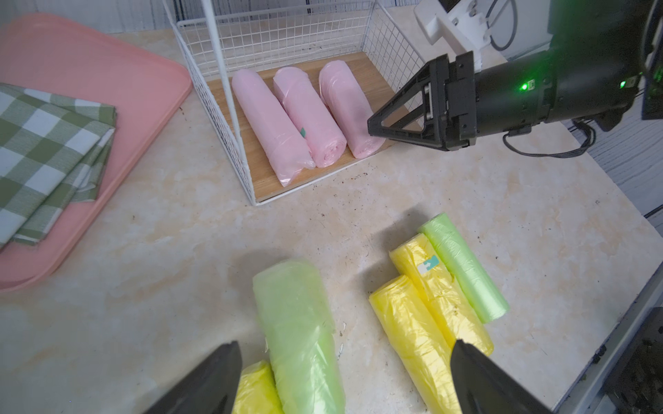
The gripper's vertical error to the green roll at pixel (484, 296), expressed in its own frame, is 4 in down.
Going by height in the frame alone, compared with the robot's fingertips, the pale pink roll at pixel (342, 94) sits higher.
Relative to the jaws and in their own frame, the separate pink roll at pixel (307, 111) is 2 in to the left, 3 in up and 10 in forward.
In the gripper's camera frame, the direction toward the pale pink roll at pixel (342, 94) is up.
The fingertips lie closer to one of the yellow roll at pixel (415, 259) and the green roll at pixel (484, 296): the yellow roll.
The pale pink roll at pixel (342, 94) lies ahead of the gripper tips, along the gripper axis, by 11 in.
